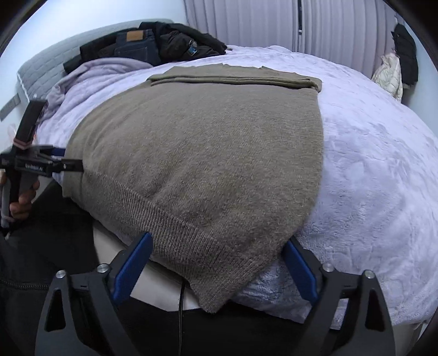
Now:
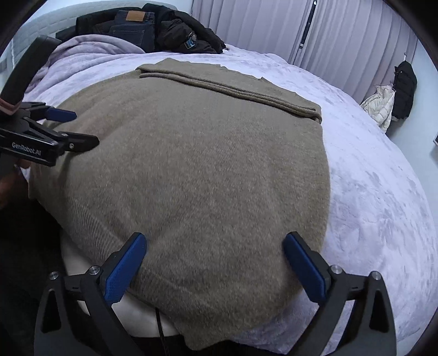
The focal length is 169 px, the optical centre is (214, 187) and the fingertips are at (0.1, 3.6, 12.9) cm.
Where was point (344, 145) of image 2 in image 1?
[344, 104]
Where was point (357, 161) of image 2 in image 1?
[357, 115]
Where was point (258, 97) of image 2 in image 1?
[254, 80]
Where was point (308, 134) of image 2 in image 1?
[302, 98]
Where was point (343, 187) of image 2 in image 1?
[340, 131]
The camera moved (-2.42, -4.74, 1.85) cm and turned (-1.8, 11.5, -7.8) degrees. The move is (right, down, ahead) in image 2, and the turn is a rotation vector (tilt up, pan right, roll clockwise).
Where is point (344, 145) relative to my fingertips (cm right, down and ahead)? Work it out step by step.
Same point in image 1: (344, 104)
Lens distortion: too large to triangulate
Depth by eye ≈ 21.2 cm
Right of the camera ≈ 21.5 cm
Down from the camera ≈ -7.0 cm
From the fingertips = (right, down, depth) - fingertips = (21.5, -7.0, 21.2) - (0.1, 3.6, 12.9) = (21.4, -10.6, 8.3) cm
If I closed now, would that point be between the fingertips? no
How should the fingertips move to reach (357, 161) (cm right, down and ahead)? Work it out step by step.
Same point in image 1: (357, 115)
Lens distortion: too large to triangulate
Depth by eye ≈ 18.3 cm
Right of the camera ≈ 21.4 cm
Down from the camera ≈ -3.8 cm
From the fingertips = (right, down, depth) - fingertips = (21.4, -3.8, 18.3) - (0.1, 3.6, 12.9) = (21.3, -7.4, 5.4) cm
If I closed now, would that point be between the fingertips? no
